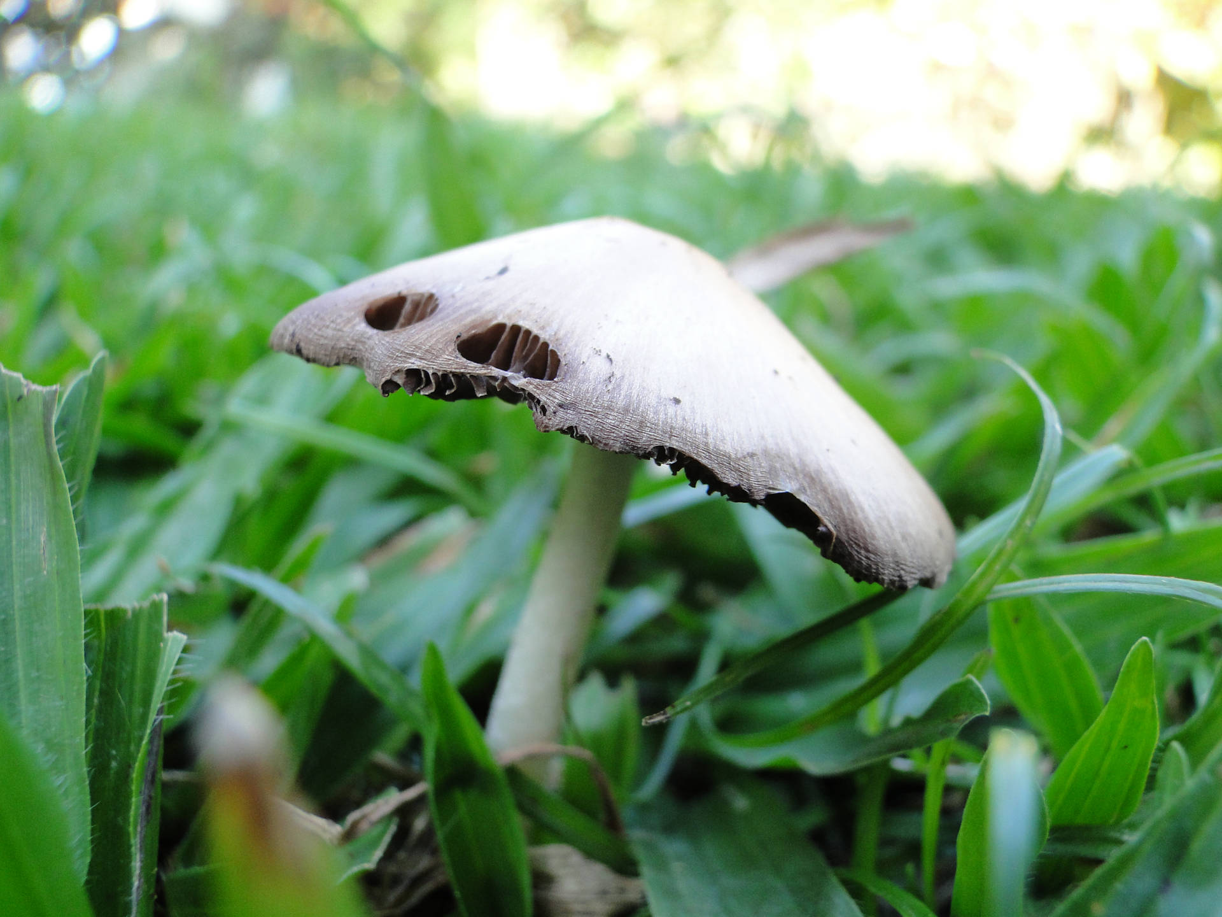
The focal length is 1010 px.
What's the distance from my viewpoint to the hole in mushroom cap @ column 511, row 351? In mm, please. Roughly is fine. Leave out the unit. 73
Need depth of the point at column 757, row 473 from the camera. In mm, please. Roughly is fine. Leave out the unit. 66
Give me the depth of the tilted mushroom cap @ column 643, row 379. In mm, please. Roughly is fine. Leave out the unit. 67
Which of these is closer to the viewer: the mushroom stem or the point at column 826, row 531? point at column 826, row 531
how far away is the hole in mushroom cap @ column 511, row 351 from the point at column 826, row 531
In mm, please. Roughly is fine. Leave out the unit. 26
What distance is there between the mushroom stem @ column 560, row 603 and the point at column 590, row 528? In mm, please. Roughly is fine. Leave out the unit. 7
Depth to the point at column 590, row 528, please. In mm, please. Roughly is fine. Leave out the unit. 88
